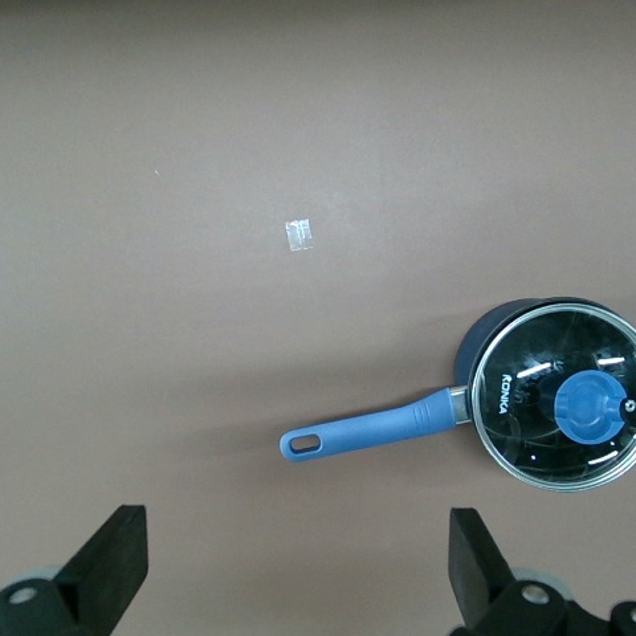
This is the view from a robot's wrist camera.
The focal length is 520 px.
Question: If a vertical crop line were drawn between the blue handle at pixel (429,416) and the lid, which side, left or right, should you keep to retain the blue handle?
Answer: Left

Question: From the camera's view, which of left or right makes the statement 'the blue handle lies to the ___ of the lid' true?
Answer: Left

